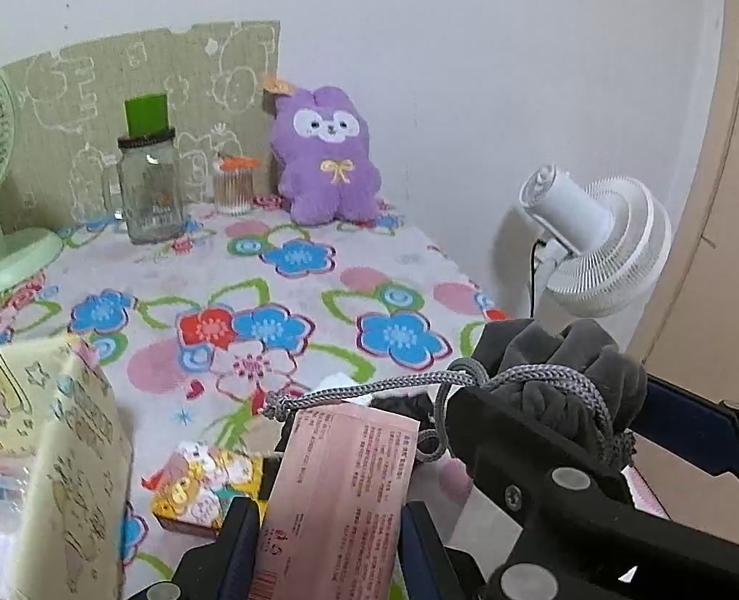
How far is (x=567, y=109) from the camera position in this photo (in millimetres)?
796

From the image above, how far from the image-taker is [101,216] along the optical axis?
601 millimetres

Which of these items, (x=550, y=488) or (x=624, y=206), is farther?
(x=624, y=206)

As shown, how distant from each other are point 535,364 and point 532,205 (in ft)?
2.199

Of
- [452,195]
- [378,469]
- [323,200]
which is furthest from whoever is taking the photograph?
[452,195]

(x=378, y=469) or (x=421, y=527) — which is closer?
(x=421, y=527)

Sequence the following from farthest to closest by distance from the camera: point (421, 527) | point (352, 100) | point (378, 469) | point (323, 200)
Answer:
1. point (352, 100)
2. point (323, 200)
3. point (378, 469)
4. point (421, 527)

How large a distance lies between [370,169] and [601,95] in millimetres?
602

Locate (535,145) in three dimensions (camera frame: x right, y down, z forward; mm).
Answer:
(334, -323, 819)

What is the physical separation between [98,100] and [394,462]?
2.153 feet

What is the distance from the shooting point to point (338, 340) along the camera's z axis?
0.374m

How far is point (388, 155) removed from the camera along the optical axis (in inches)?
28.96

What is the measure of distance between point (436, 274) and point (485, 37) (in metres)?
0.492

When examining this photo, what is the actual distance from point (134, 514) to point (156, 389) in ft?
0.360

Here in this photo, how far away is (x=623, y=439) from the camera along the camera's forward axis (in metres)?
0.102

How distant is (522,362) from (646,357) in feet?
4.402

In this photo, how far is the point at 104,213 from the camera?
23.66 inches

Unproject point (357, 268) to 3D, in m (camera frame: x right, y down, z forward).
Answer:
(-0.012, -0.034, 0.491)

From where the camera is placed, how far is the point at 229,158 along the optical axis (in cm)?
57.0

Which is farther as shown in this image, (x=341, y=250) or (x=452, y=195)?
(x=452, y=195)

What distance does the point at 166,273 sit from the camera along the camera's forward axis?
1.493 feet

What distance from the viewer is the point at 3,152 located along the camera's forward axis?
343mm

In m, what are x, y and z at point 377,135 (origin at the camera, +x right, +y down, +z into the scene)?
(0.018, -0.276, 0.710)
